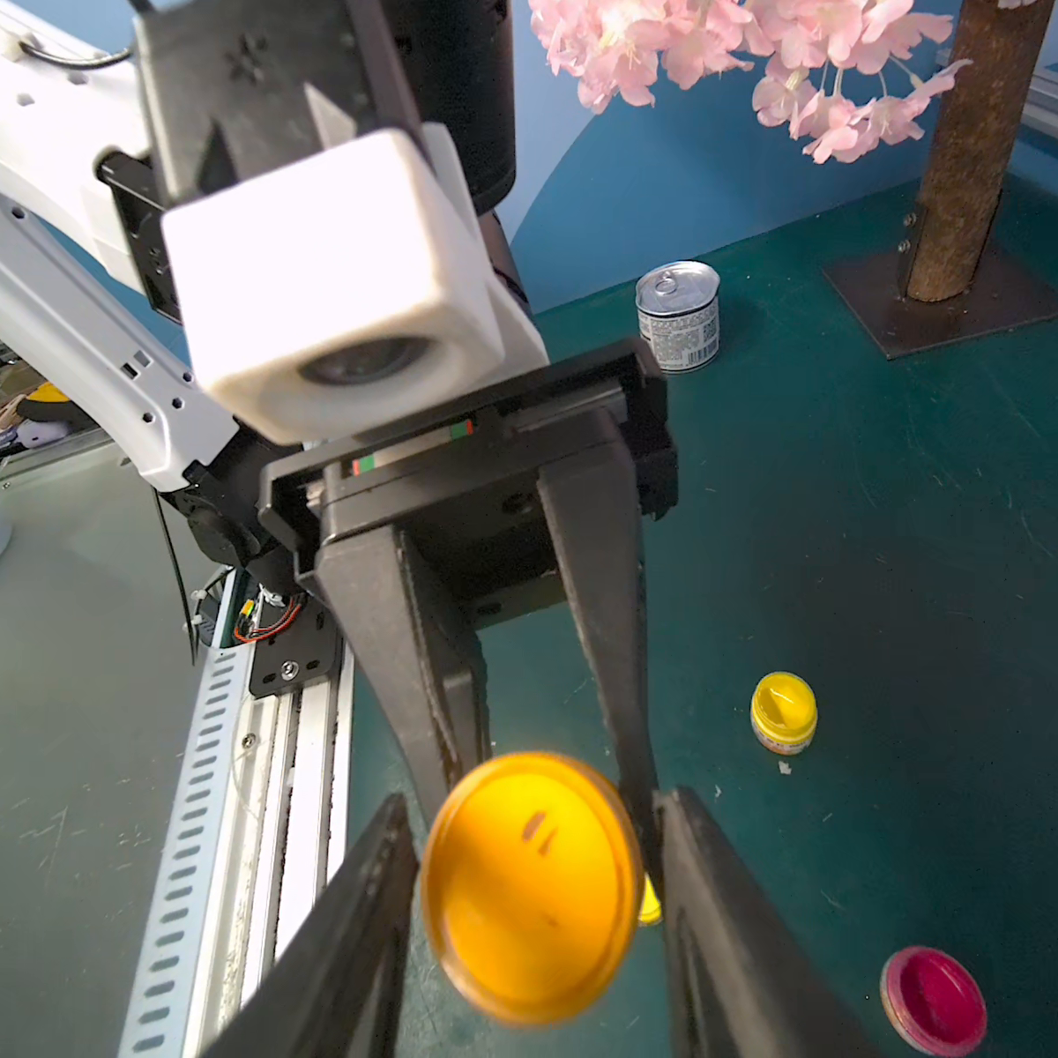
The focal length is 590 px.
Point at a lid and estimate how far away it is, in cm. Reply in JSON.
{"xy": [532, 853], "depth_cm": 8.9}
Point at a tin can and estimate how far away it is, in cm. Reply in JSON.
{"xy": [679, 288], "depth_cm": 54.6}
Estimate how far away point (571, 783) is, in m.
0.091
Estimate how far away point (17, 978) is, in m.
0.372
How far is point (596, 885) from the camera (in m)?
0.086
